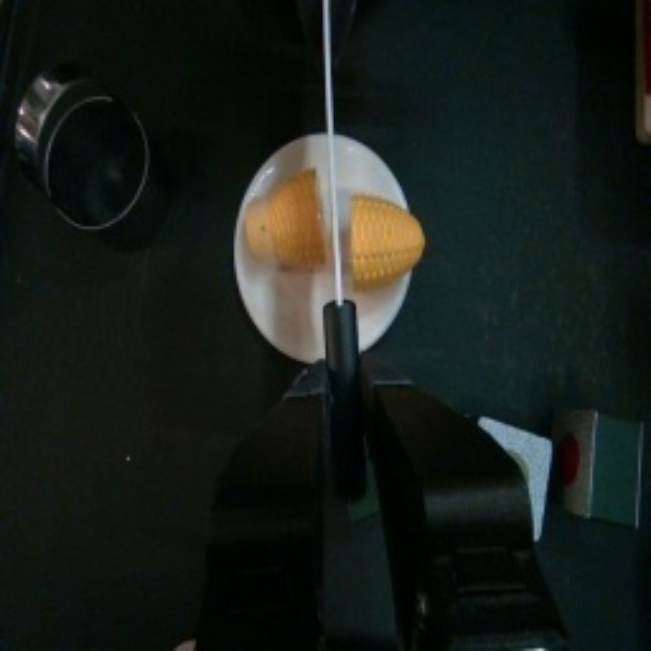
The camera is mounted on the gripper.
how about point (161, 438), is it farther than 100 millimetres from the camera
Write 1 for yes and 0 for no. 1
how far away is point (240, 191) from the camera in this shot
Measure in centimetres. 25.2 centimetres.
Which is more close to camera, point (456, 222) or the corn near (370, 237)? The corn near (370, 237).
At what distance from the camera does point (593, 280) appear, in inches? 9.6 inches.
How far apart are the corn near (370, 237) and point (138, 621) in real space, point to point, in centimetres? 19.7 centimetres.
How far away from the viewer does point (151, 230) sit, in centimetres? 24.0 centimetres.
